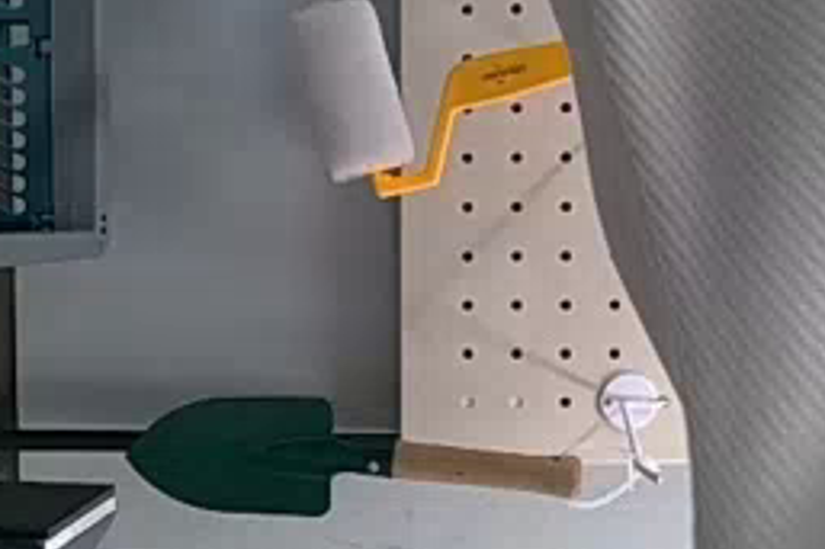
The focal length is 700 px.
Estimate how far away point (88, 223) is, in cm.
34.3
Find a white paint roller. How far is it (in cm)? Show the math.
Pixel: (364, 139)
Edges: (326, 1), (374, 171)
Apparent span = √((374 − 326)² + (171 − 1)²) = 177 px
True span ≈ 8.3 cm
Depth = focal length × true span ÷ apparent span = 700 × 8.3 ÷ 177 = 32.8 cm
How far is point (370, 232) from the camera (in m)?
0.444
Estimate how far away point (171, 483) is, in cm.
36.2
